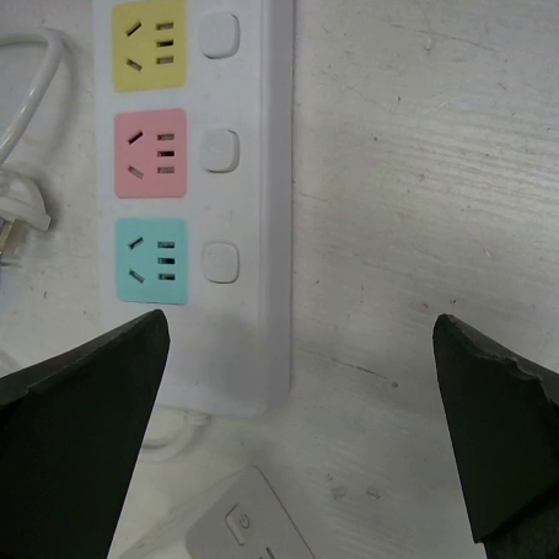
Knock the power strip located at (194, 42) into the plug: which way does the plug go on camera, left or right?
left
Suppose a grasp at the current spot misses the power strip. Seen from the camera, which side of the power strip did the empty grasp land on, left or right?
right
If you pan a magnifier upward starting at the photo's bottom edge, which of the power strip or the plug does it pass over first?
the plug
If the robot grabbed at the view's centre and missed the plug, which way should the next attempt move, right or left?
left
